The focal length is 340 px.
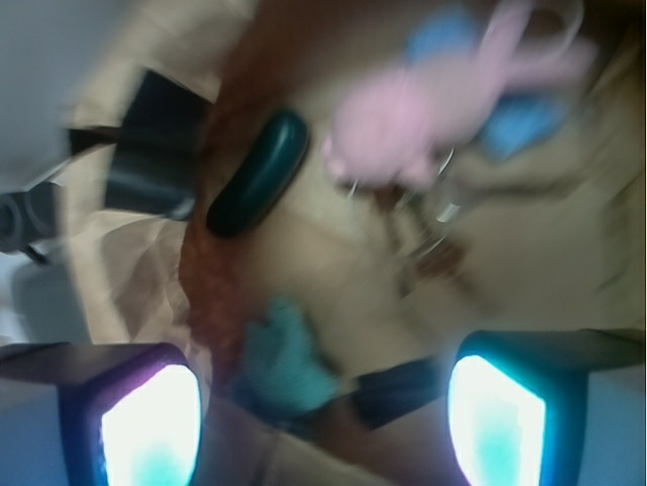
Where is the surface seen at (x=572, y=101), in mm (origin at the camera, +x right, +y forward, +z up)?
(113, 132, 62)

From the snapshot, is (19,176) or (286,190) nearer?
(286,190)

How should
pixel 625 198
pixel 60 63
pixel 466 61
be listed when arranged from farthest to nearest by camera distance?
pixel 60 63 > pixel 625 198 > pixel 466 61

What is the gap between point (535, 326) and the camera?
15.6cm

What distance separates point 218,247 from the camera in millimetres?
183

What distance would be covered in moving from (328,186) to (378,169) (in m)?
0.04

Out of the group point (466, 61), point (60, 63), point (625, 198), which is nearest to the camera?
point (466, 61)

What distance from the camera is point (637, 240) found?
13.6 centimetres

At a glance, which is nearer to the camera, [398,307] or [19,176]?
[398,307]

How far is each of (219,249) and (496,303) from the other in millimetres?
145

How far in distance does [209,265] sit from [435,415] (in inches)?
5.71

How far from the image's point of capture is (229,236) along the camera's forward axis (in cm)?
17.7

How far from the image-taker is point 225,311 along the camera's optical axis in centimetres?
18.7

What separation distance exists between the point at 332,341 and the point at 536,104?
146 millimetres

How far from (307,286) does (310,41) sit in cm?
11.6

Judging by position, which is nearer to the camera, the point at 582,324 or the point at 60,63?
the point at 582,324

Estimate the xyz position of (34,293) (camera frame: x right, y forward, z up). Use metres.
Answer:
(-0.211, 0.243, -0.035)

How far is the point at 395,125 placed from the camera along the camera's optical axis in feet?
0.38

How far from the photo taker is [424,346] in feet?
0.56

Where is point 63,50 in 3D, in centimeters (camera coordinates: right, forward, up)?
(-14.7, 18.3, 11.9)

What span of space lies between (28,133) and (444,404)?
0.985ft

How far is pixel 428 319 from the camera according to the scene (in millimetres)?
169

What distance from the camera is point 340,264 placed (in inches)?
6.86
